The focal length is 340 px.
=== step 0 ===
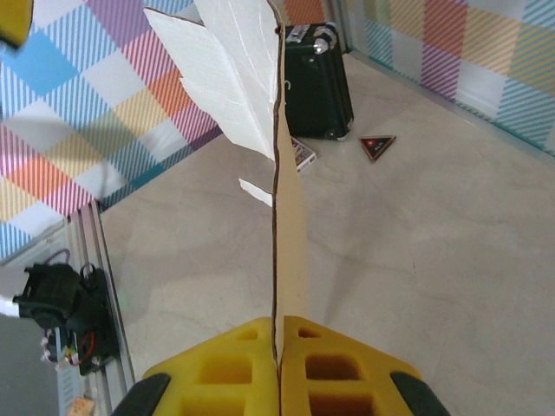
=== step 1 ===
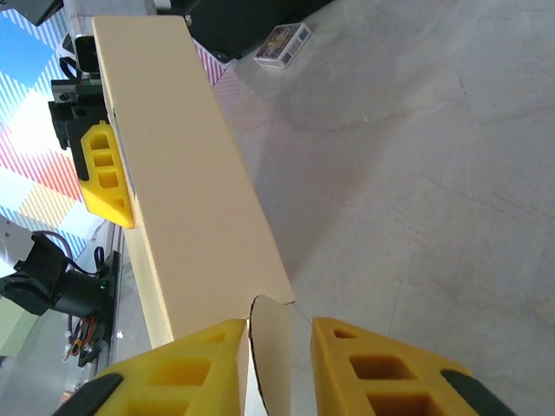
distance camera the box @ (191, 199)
11.9 centimeters.

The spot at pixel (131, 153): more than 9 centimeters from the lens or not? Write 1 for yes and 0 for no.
1

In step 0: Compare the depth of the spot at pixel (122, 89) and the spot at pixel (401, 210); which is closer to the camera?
The spot at pixel (401, 210).

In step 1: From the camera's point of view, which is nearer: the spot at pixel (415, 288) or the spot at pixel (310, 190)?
The spot at pixel (415, 288).

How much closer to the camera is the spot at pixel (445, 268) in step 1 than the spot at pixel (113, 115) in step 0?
53.7 centimeters.

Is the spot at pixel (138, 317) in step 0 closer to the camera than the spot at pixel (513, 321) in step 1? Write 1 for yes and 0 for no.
0

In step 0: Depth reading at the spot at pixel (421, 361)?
41.6 centimeters.

